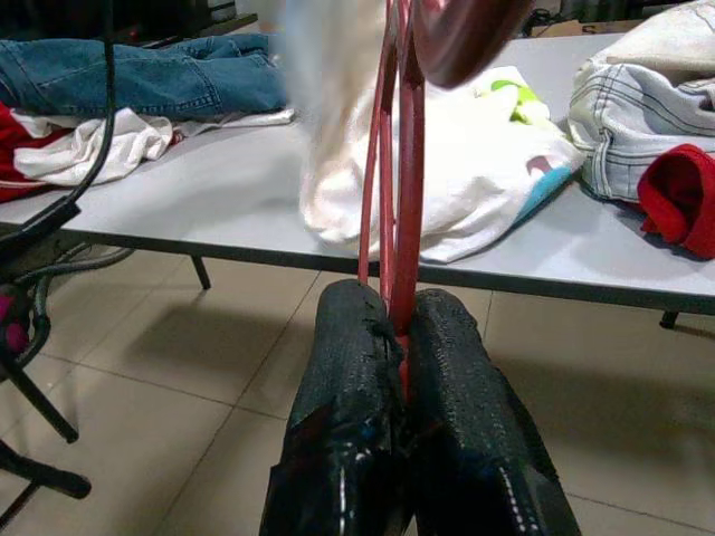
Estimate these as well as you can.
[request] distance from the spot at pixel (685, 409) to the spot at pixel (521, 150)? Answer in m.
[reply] Roughly 0.91 meters.
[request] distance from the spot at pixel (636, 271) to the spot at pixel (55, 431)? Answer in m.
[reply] Roughly 1.34 meters.
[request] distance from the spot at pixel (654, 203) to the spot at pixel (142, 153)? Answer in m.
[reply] Roughly 0.56 meters.
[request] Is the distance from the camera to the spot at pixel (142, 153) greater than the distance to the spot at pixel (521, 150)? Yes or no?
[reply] Yes.
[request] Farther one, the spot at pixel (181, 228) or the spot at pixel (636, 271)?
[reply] The spot at pixel (181, 228).
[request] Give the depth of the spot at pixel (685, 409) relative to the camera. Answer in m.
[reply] Roughly 0.94 meters.
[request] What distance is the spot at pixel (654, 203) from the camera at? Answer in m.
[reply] Roughly 0.30 meters.
